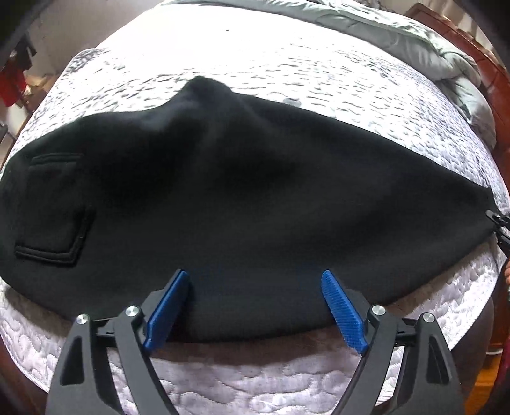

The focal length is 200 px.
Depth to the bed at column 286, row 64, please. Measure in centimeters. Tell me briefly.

It's 23.6 centimeters away.

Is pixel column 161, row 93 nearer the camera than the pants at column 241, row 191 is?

no

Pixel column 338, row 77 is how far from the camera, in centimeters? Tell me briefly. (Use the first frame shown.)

23.8 centimeters from the camera.

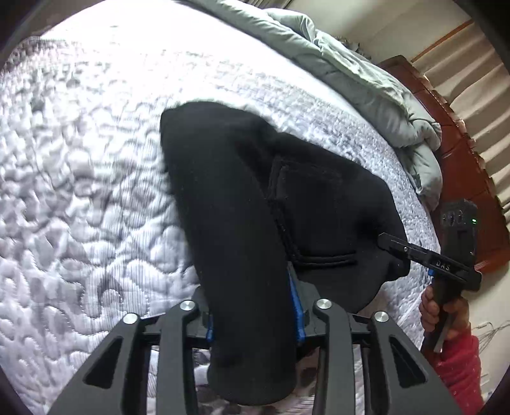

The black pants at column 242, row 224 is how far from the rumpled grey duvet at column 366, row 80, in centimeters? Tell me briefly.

About 88.1 centimeters, straight-line.

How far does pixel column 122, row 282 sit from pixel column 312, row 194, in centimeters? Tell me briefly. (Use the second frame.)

Just about 19.3 centimeters.

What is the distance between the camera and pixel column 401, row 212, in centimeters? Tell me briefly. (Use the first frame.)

13.4 centimeters from the camera.

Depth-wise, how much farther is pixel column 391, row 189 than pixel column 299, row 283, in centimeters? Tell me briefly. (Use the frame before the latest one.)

Something like 2.6 centimeters.

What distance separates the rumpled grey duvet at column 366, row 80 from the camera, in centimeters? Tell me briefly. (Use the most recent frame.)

Approximately 57.1 centimeters.

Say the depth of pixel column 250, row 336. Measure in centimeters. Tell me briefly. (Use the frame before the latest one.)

Somewhere near 9.7 centimeters.

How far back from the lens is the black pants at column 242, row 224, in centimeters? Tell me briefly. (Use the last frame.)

10.4 centimeters or so.

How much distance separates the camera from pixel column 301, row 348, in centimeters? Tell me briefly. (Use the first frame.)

The depth is 10.4 centimeters.

